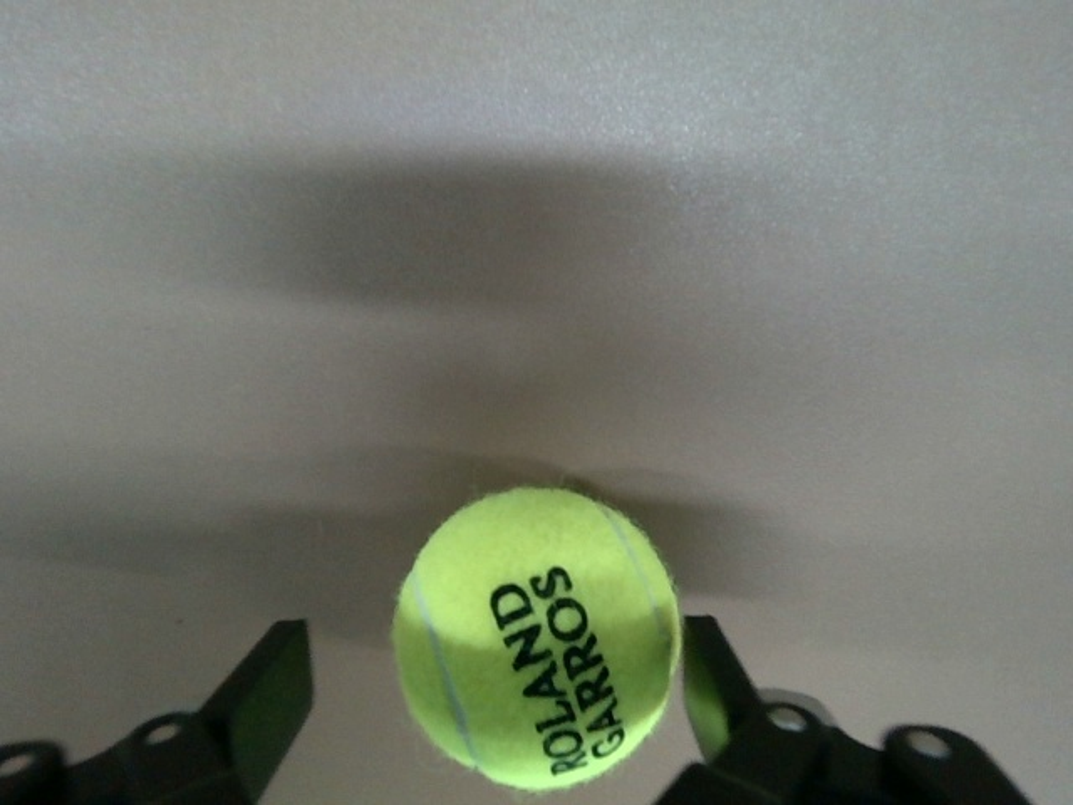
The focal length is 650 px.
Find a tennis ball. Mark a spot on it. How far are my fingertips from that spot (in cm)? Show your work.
Where the fingertips would meet: at (497, 641), depth ≈ 16.4 cm
Tennis ball: at (539, 624), depth ≈ 12.9 cm
Forward = object depth − fingertip depth = 12.9 − 16.4 = -3.5 cm
Right of the fingertips ≈ 1.1 cm
Down from the fingertips ≈ -1.6 cm
Total distance = √(forward² + right² + down²) = √((-3.5)² + 1.1² + (-1.6)²) = 4.0 cm
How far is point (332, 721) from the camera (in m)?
0.21
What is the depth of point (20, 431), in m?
0.18
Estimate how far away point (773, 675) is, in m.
0.20
